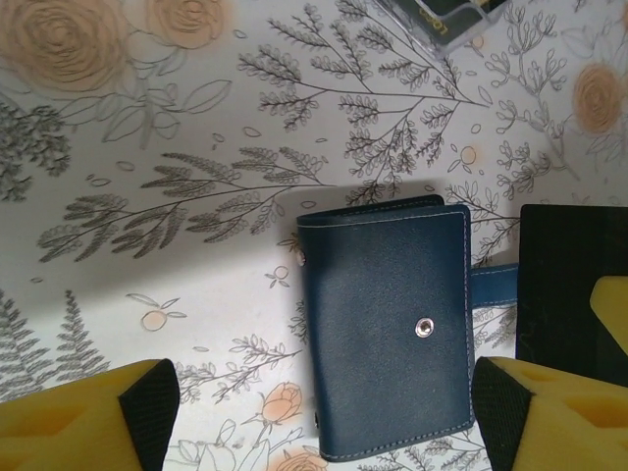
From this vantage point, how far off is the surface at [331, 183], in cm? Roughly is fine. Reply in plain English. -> The range from the camera to the surface at [331, 183] is 16 centimeters.
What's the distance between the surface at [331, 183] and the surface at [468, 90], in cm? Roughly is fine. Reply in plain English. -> distance from the surface at [331, 183] to the surface at [468, 90] is roughly 9 centimeters
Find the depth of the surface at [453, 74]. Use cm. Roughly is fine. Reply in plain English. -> Along the camera's viewing axis, the surface at [453, 74] is 18 centimeters out.
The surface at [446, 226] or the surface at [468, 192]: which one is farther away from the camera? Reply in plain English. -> Between the surface at [446, 226] and the surface at [468, 192], the more distant from the lens is the surface at [468, 192].
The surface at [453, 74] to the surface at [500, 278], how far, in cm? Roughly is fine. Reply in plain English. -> distance from the surface at [453, 74] to the surface at [500, 278] is roughly 10 centimeters
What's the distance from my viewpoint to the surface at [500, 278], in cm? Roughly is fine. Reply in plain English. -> From the viewpoint of this photo, the surface at [500, 278] is 19 centimeters away.
